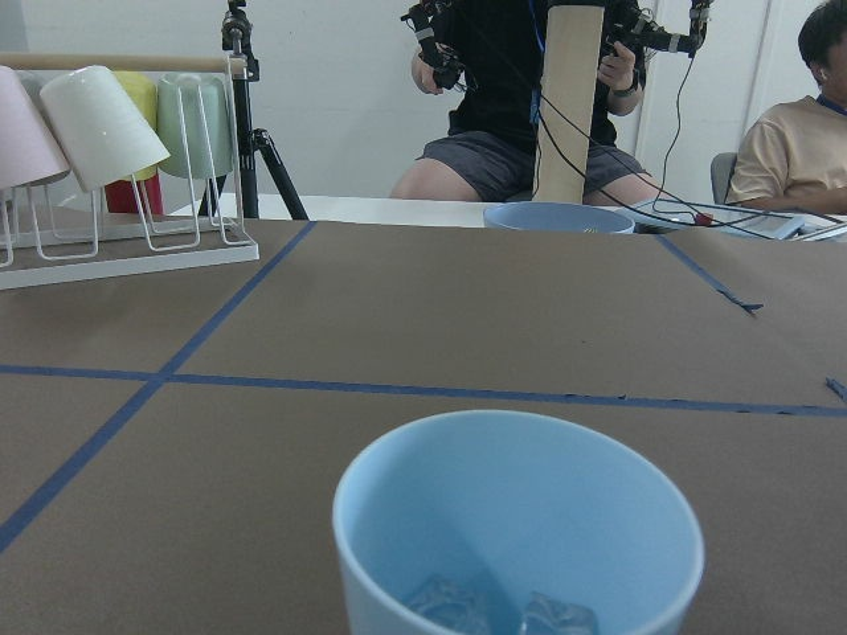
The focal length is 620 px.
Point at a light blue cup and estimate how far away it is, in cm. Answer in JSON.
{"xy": [512, 506], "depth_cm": 16.5}
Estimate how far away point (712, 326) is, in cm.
45.7
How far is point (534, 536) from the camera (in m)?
0.165
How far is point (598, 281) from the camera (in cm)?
54.8
